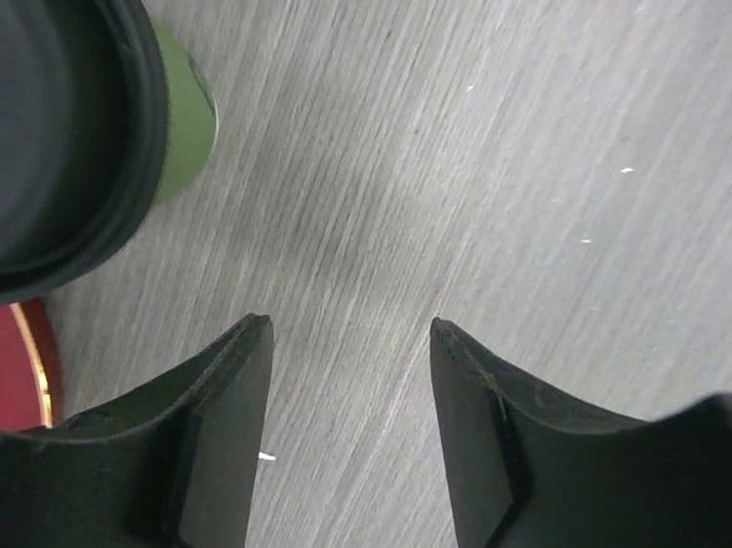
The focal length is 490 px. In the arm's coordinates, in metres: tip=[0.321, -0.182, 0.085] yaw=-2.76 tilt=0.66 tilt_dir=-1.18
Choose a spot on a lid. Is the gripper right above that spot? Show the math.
Lid: pixel (16, 92)
Where the gripper would land: (351, 273)
Offset right in the image ~ -0.057 m
Offset up in the image ~ 0.062 m
Image right, in the arm's axes = (cos(yaw), sin(yaw)) = (cos(-2.76), sin(-2.76)) = (-0.928, -0.372)
Image up, in the arm's axes = (-sin(yaw), cos(yaw)) = (0.372, -0.928)
Move = offset right * image right + offset up * image up = -0.057 * (-0.928, -0.372) + 0.062 * (0.372, -0.928) = (0.076, -0.036) m
Target = tip + move = (0.321, -0.182) + (0.076, -0.036) = (0.397, -0.218) m
Length of the move = sqrt(0.076**2 + (-0.036)**2) = 0.084 m
Lined up (within 0.02 m)? 0.084 >= 0.02, so no
